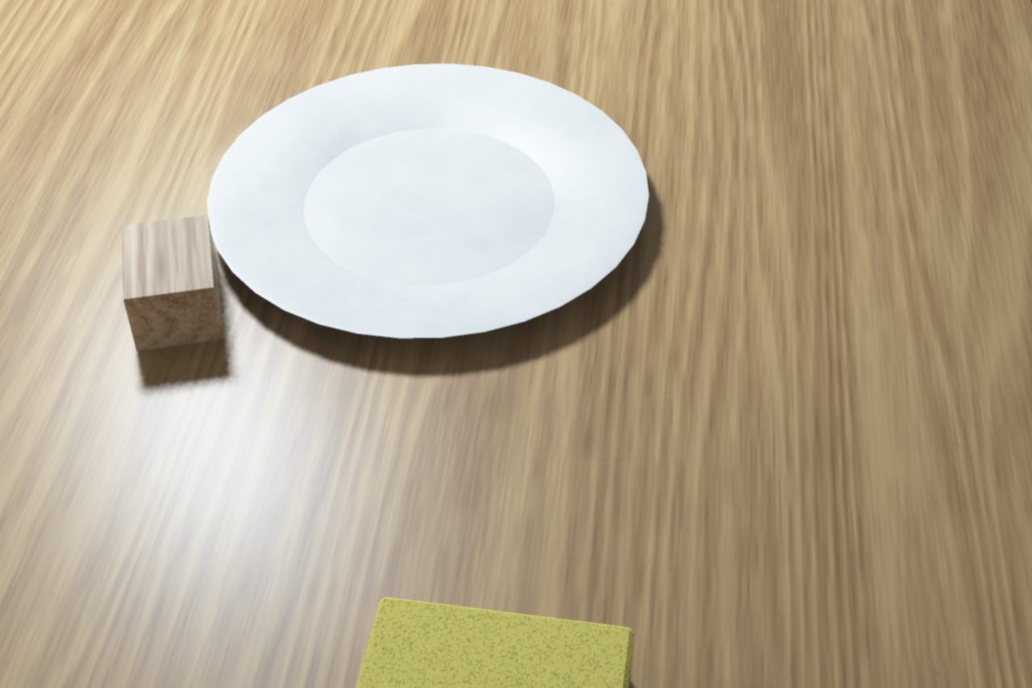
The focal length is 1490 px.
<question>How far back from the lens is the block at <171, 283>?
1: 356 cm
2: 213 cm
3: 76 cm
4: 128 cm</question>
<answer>3</answer>
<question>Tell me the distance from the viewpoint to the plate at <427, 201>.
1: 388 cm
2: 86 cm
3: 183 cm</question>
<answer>2</answer>
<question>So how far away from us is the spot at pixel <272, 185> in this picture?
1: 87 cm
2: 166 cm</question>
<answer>1</answer>
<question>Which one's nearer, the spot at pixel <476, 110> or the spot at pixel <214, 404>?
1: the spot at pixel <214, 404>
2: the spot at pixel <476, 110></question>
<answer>1</answer>
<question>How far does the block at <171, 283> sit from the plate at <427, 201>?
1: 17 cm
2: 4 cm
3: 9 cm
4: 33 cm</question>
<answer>1</answer>
